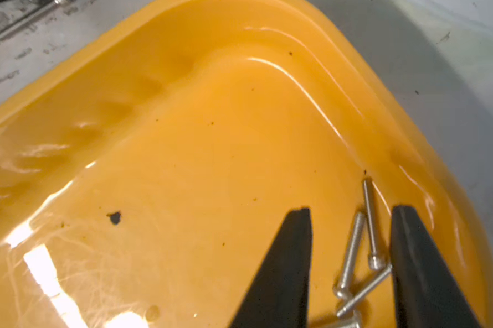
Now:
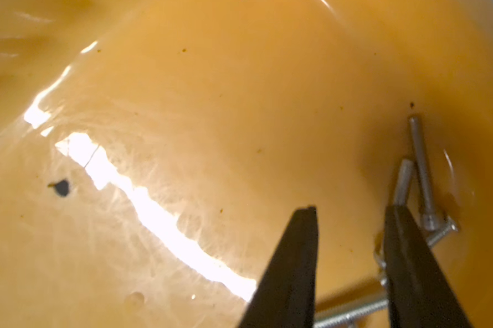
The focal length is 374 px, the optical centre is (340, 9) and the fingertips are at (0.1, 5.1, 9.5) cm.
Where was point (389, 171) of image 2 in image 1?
[343, 224]
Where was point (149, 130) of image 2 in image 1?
[182, 178]
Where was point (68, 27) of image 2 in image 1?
[143, 103]
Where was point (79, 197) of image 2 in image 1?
[126, 225]
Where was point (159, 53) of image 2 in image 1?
[196, 124]
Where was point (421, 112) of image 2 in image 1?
[371, 177]
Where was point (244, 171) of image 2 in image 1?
[237, 216]
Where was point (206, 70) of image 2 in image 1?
[221, 139]
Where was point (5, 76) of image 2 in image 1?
[97, 132]
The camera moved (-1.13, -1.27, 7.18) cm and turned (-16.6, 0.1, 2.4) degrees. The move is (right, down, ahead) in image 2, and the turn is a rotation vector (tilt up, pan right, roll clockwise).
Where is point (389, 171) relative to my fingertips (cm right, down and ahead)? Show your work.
In image 1: (343, 224)
Lens distortion: small, but non-square pixels can throw off triangulation
Depth by eye ≈ 13.2 cm
Right of the camera ≈ 1.7 cm
Down from the camera ≈ 5.3 cm
Offset = (right, down, depth) - fingertips = (1.7, 5.3, 13.2) - (0.1, 5.1, 9.5) = (1.6, 0.2, 3.7) cm
Between the fingers? no
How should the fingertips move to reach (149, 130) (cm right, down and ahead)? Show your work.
In image 1: (182, 178)
Lens distortion: small, but non-square pixels can throw off triangulation
Depth by eye ≈ 12.0 cm
Right of the camera ≈ -6.2 cm
Down from the camera ≈ 3.6 cm
Offset = (right, down, depth) - fingertips = (-6.2, 3.6, 12.0) - (0.1, 5.1, 9.5) = (-6.3, -1.5, 2.5) cm
Between the fingers? no
